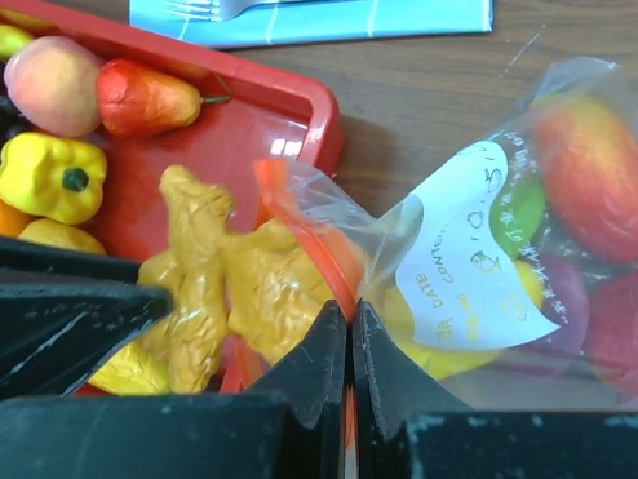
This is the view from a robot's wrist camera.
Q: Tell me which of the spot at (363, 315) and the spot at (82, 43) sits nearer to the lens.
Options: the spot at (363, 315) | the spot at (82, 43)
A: the spot at (363, 315)
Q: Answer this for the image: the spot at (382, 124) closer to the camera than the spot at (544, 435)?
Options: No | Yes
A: No
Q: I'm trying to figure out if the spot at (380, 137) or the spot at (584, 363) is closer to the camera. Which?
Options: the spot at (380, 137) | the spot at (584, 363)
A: the spot at (584, 363)
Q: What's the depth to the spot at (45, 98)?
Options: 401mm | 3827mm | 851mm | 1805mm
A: 401mm
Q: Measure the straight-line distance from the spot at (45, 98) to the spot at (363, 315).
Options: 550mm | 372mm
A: 372mm
